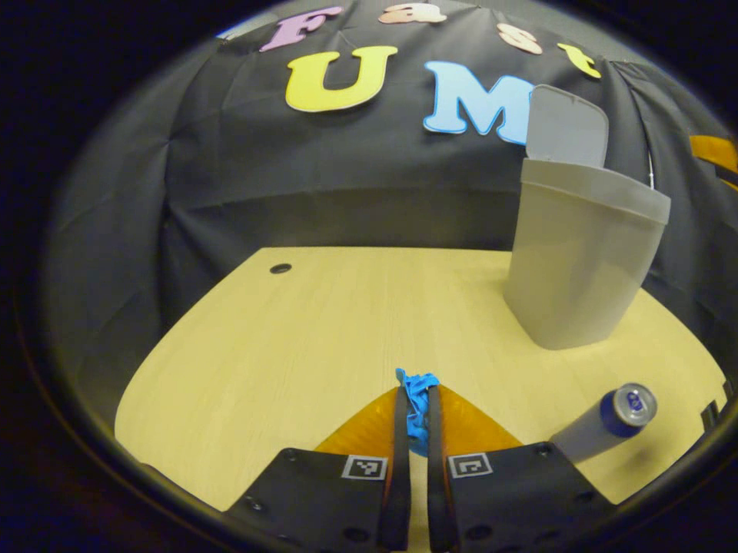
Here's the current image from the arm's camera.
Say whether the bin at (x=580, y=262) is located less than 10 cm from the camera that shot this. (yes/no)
no

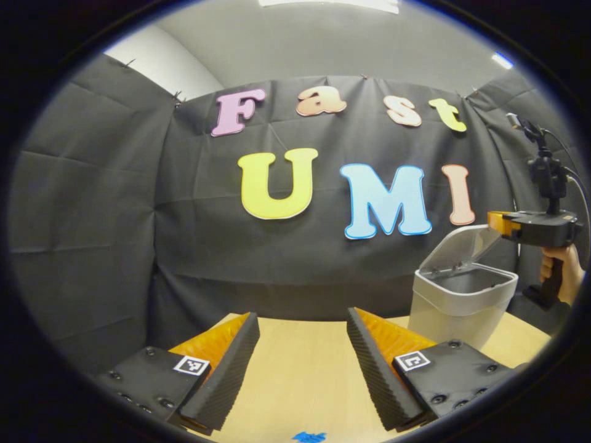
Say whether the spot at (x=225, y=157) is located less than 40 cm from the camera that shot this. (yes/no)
no

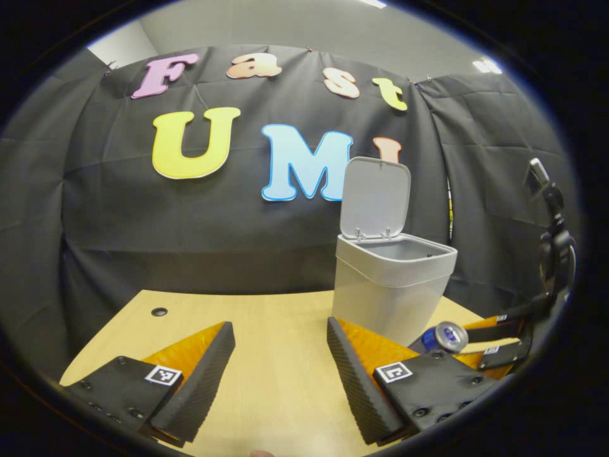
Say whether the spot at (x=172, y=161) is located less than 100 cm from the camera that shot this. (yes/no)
yes

